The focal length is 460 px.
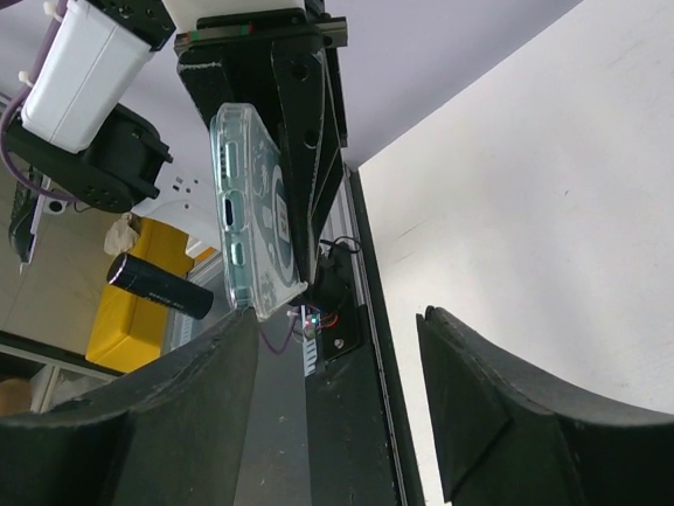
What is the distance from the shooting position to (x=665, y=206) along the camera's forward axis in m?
0.443

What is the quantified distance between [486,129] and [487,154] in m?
0.050

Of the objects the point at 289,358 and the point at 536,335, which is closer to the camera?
the point at 536,335

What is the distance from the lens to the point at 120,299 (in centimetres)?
246.7

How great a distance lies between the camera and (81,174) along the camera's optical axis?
43.5cm

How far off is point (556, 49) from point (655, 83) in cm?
16.6

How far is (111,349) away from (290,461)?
2.091 meters

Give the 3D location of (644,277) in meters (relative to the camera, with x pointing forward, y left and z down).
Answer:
(0.427, -0.295, 0.024)

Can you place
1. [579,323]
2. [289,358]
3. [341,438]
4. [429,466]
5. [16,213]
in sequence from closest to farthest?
[579,323] → [429,466] → [341,438] → [289,358] → [16,213]

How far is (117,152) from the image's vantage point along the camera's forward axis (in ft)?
1.494

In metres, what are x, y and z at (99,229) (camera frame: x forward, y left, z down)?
(2.822, 1.467, -0.144)

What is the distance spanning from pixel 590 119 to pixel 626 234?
0.170 m

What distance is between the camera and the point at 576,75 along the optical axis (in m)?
0.592

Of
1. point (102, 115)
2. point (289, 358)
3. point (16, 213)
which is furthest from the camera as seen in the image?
point (16, 213)

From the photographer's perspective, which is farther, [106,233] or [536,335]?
[106,233]

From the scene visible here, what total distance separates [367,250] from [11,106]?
18.83 inches

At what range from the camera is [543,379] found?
0.086m

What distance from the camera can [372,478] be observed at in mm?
526

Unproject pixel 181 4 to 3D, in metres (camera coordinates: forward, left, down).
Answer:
(0.201, 0.068, -0.109)

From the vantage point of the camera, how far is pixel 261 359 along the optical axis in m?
0.775

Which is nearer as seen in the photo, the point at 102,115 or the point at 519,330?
the point at 102,115

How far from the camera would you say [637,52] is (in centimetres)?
54.7

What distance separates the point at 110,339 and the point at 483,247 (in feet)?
7.453
